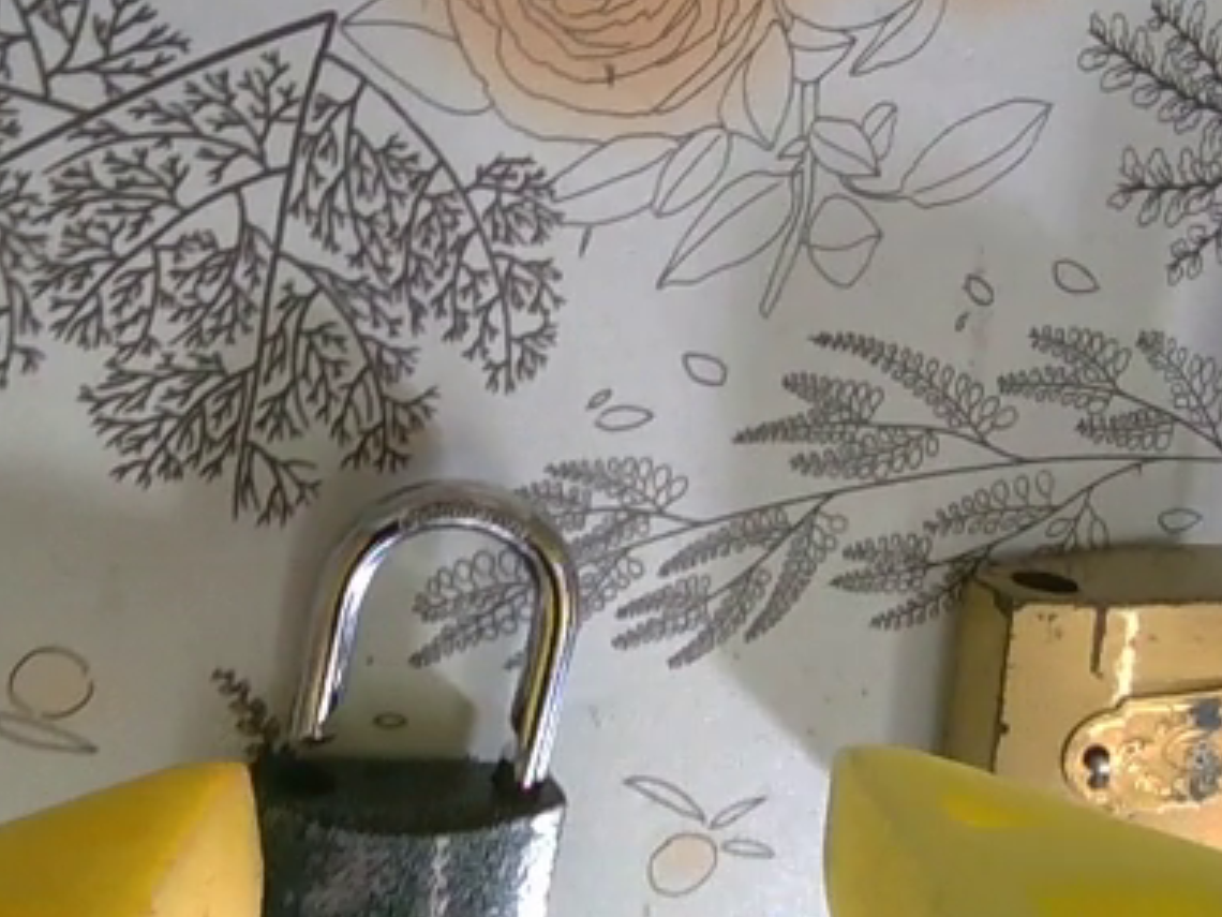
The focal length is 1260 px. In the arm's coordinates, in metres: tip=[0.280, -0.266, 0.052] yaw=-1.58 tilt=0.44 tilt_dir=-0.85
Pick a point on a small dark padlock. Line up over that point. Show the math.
Small dark padlock: at (406, 870)
Going straight down, the gripper lands at: (422, 638)
Gap right in the image ≈ -0.006 m
Gap up in the image ≈ -0.016 m
Image right, in the arm's axes = (cos(yaw), sin(yaw)) = (cos(-1.58), sin(-1.58)) = (-0.009, -1.000)
Image up, in the arm's axes = (-sin(yaw), cos(yaw)) = (1.000, -0.009)
Move = gap right × image right + gap up × image up = -0.006 × (-0.009, -1.000) + (-0.016) × (1.000, -0.009) = (-0.016, 0.006) m
Target = tip + move = (0.280, -0.266) + (-0.016, 0.006) = (0.264, -0.260) m
Length of the move = √((-0.016)² + 0.006²) = 0.017 m
Lined up before moving (within 0.02 m)? 0.017 < 0.02, so yes
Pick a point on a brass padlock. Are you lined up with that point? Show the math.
Brass padlock: at (1143, 680)
Going straight down, the gripper lands at: (422, 638)
Gap right in the image ≈ 0.077 m
Gap up in the image ≈ -0.010 m
Image right, in the arm's axes = (cos(yaw), sin(yaw)) = (cos(-1.58), sin(-1.58)) = (-0.009, -1.000)
Image up, in the arm's axes = (-sin(yaw), cos(yaw)) = (1.000, -0.009)
Move = gap right × image right + gap up × image up = 0.077 × (-0.009, -1.000) + (-0.010) × (1.000, -0.009) = (-0.011, -0.077) m
Target = tip + move = (0.280, -0.266) + (-0.011, -0.077) = (0.269, -0.343) m
Length of the move = √((-0.011)² + (-0.077)²) = 0.078 m
Lined up (within 0.02 m)? 0.078 ≥ 0.02, so no
